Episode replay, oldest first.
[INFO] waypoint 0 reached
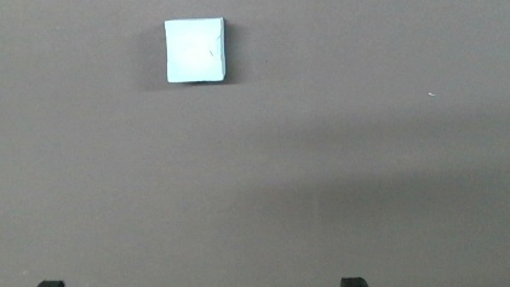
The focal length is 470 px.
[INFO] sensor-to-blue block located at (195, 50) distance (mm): 482
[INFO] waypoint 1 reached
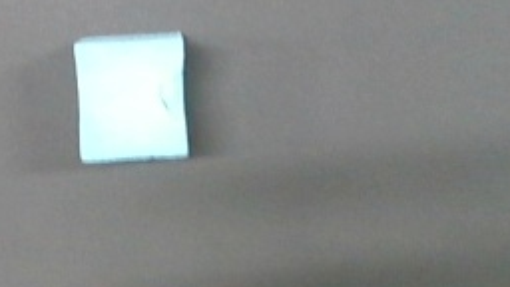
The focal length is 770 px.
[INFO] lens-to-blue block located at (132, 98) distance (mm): 408
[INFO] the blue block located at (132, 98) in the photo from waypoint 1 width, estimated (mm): 56
